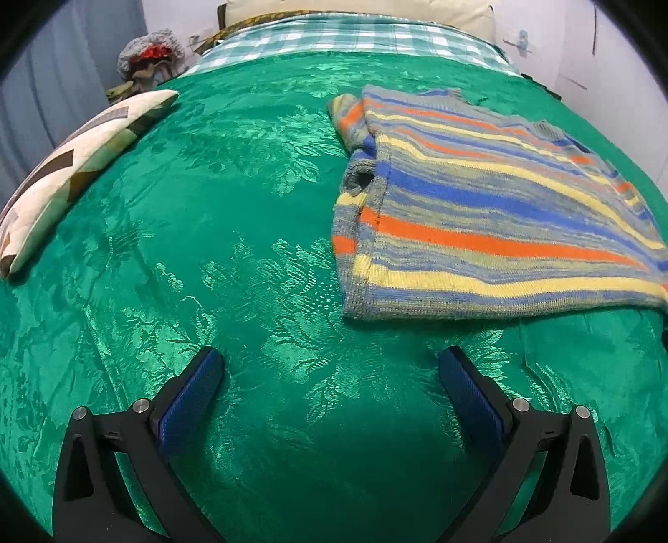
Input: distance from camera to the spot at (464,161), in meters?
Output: Approximately 0.136 m.
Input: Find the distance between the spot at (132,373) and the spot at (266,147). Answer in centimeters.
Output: Around 16.8 cm.
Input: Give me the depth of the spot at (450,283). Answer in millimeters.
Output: Maybe 93 mm.
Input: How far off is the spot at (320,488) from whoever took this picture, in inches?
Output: 2.5 in.
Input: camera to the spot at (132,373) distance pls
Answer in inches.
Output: Depth: 3.3 in.
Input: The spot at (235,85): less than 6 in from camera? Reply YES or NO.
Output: NO
